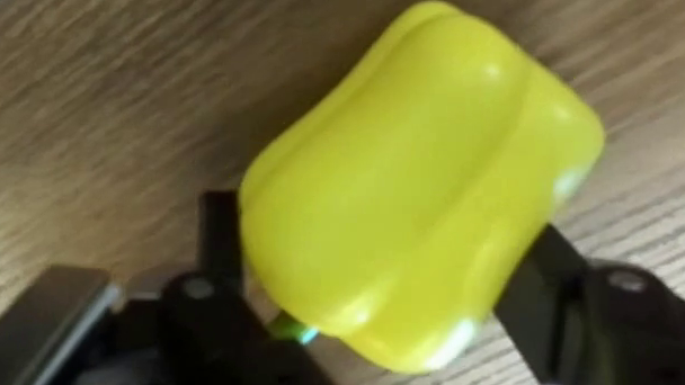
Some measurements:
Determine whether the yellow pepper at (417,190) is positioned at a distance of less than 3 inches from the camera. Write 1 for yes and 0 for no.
0
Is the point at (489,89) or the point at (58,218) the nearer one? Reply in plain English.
When the point at (489,89) and the point at (58,218) are compared by distance to the camera, the closer is the point at (489,89).
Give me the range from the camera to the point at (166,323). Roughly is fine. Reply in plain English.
The range from the camera to the point at (166,323) is 5 inches.
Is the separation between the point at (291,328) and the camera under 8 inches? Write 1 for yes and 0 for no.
1
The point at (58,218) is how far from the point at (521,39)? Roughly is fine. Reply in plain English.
The point at (58,218) lies at a distance from the point at (521,39) of about 4 inches.
